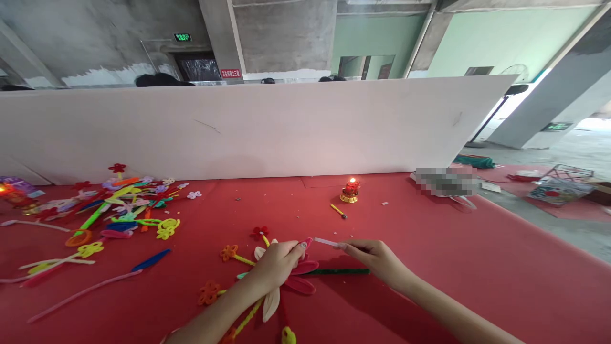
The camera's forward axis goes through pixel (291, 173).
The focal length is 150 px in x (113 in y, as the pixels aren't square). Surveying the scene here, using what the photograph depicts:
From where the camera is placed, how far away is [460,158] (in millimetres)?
2116

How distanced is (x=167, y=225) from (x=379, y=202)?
0.607 meters

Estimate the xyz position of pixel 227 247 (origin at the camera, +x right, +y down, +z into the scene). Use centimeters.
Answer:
(-14.1, 21.7, 34.2)

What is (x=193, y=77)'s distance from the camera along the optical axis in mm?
3193

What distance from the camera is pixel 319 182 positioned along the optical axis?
1.927 ft

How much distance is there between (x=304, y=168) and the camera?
0.614 m

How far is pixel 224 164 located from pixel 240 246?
0.417 meters

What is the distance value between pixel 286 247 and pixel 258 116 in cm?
56.5

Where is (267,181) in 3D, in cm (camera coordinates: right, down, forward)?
(-9.4, 3.7, 61.3)

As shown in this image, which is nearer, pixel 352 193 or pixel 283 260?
pixel 283 260

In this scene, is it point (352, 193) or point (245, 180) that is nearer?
point (352, 193)

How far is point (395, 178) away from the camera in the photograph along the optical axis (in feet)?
1.960

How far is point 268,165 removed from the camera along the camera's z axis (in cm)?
62.1

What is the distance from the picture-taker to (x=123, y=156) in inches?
25.52

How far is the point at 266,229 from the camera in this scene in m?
0.389

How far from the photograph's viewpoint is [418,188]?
0.533m

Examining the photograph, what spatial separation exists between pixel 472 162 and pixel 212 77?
4748 millimetres

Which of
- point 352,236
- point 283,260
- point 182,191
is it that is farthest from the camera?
point 182,191

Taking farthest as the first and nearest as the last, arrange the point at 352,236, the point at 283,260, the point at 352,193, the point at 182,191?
the point at 182,191 → the point at 352,193 → the point at 352,236 → the point at 283,260

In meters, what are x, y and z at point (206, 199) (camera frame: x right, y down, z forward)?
(-0.282, 0.111, 0.517)

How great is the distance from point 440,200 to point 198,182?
846 mm

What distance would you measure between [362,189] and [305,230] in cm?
29.0

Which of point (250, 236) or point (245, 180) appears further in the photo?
point (245, 180)
